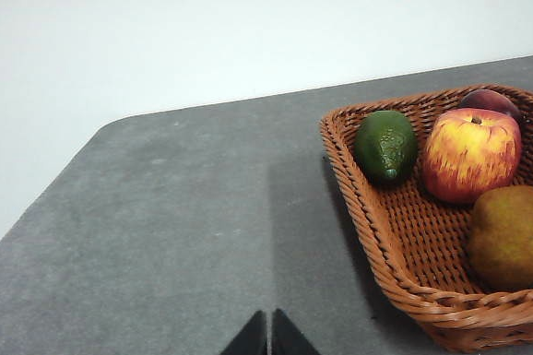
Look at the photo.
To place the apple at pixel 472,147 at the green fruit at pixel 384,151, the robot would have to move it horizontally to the left in the image.
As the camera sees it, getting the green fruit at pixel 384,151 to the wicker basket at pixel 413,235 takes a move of 13 millimeters to the right, 70 millimeters down and 34 millimeters back.
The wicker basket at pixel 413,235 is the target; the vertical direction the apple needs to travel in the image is down.
